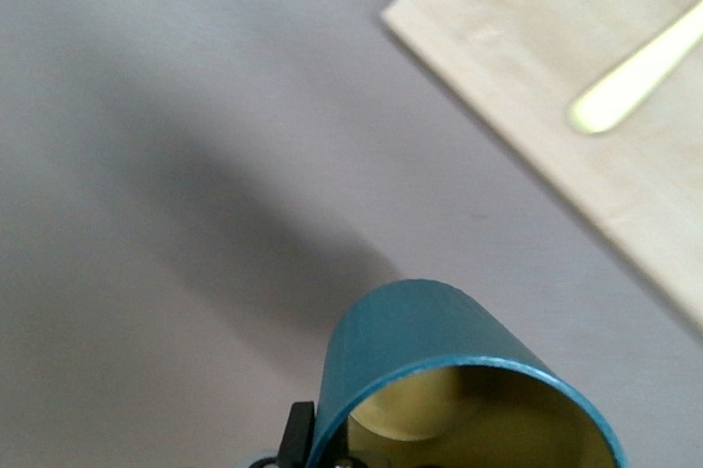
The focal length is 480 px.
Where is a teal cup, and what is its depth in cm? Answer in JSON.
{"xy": [430, 385], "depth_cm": 19.6}
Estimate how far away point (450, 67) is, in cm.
28.0
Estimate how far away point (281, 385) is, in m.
0.30
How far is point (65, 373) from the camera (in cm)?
31.5
